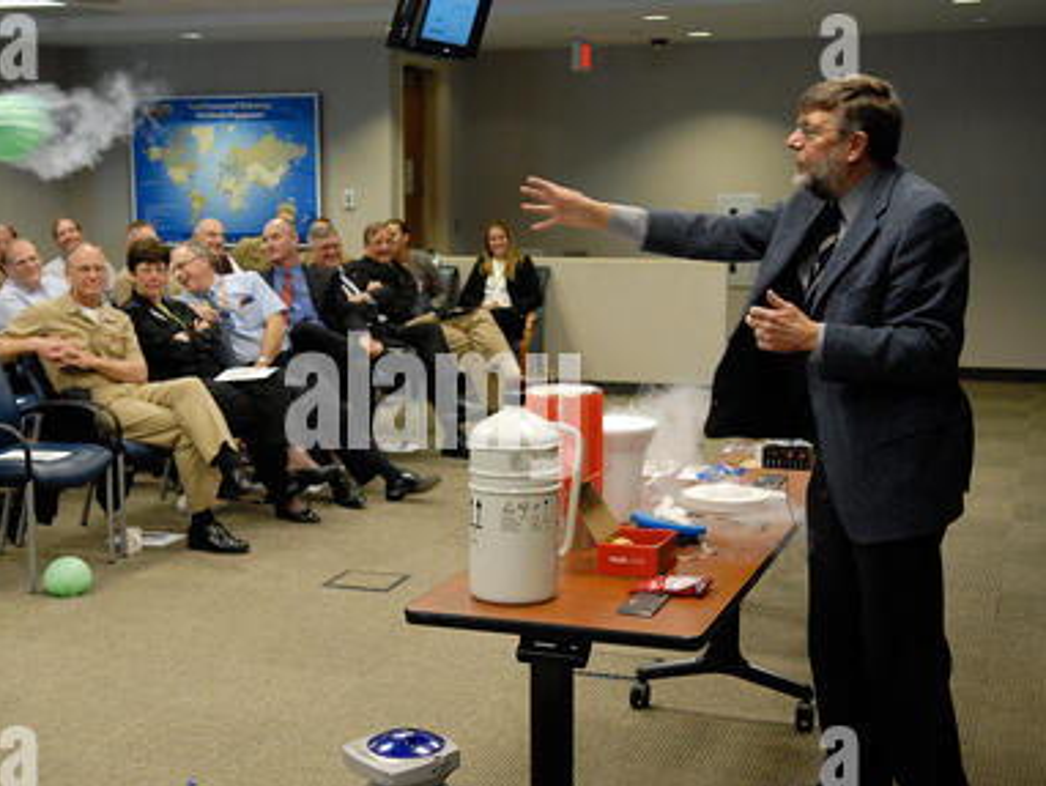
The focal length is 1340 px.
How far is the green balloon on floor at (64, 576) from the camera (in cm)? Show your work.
Edge pixels: (41, 577), (93, 577)
Real span ~ 20.3 cm
Apparent span = 93 - 41 = 52 px
Depth = focal length * real span / apparent span = 1340 * 20.3 / 52 = 523.1 cm
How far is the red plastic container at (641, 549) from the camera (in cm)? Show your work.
Edge pixels: (595, 548), (675, 556)
Real span ~ 15.7 cm
Apparent span = sqrt((675 - 595)**2 + (556 - 548)**2) = 80 px
Depth = focal length * real span / apparent span = 1340 * 15.7 / 80 = 263.0 cm
